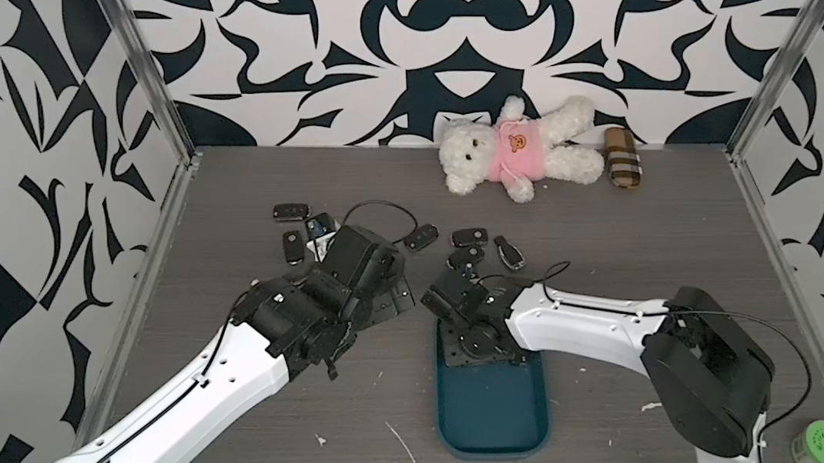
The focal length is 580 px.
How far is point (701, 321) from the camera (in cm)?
52.3
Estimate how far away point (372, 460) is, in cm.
84.0
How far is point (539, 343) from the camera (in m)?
0.637
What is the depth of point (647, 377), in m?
0.510
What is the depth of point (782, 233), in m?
1.146
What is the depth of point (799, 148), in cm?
107.2
